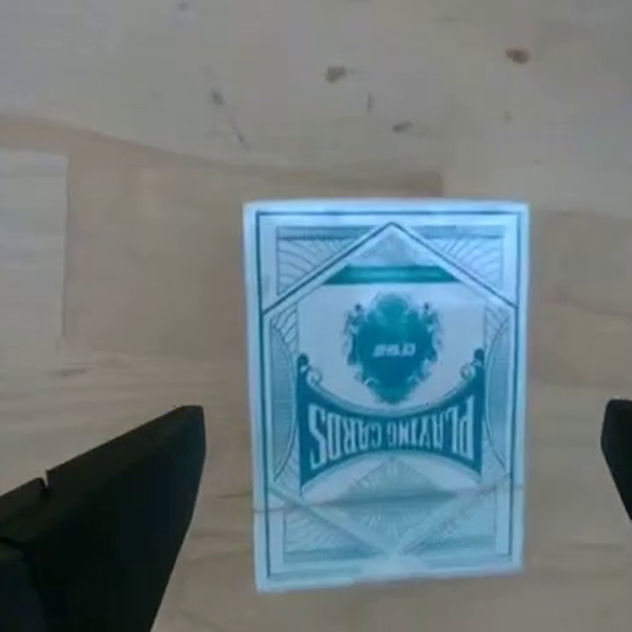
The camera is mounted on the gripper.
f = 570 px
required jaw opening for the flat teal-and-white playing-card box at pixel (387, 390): 6.4 cm
